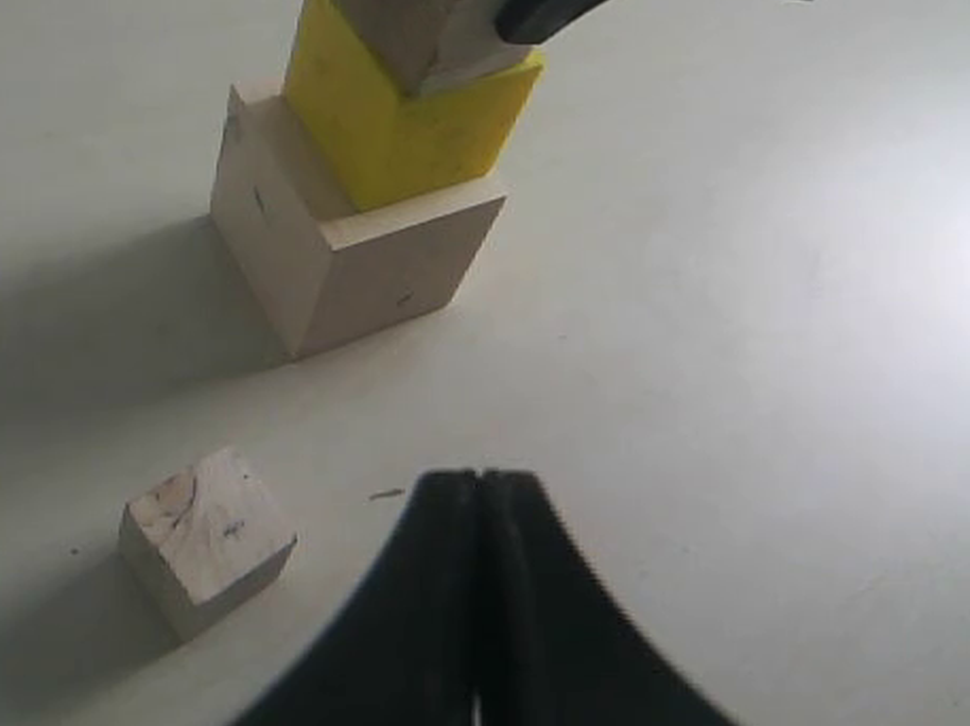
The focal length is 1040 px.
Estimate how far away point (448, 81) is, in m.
0.33
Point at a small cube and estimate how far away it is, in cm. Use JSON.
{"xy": [204, 536], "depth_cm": 32.8}
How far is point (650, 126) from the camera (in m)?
0.57
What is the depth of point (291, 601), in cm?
36.4
